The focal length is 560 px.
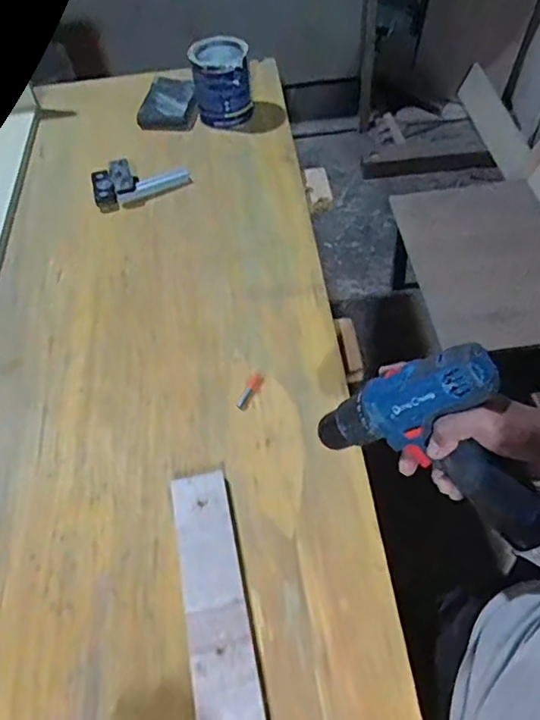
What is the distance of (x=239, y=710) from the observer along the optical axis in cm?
50.1

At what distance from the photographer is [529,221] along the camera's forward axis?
1.471 m

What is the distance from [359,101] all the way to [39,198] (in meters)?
1.755

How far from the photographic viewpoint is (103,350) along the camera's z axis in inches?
30.91

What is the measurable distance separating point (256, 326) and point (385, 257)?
112.3cm

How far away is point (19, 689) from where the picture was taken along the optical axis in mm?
542

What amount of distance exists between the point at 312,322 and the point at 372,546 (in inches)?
12.53

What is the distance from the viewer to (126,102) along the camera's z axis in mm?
1160

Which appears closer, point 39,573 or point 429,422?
point 429,422

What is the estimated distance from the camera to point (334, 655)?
1.777ft

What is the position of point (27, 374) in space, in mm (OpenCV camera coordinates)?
(-329, 20, 757)

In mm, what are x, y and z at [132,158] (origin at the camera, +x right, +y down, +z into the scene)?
(-263, -386, 1066)

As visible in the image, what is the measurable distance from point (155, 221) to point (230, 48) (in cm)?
37.2

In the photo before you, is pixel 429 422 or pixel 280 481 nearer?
pixel 429 422

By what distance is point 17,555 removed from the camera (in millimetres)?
615

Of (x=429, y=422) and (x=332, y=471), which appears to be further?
(x=332, y=471)

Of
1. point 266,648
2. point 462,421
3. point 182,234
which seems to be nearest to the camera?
point 462,421

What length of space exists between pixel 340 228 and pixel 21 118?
117.3cm

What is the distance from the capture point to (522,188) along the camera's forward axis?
1534 millimetres

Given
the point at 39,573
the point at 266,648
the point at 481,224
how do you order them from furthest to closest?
the point at 481,224, the point at 39,573, the point at 266,648

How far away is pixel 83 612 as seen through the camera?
578mm

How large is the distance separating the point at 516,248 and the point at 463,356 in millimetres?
1137

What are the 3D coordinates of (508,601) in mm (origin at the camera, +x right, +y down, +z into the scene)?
(225, 228, 528)
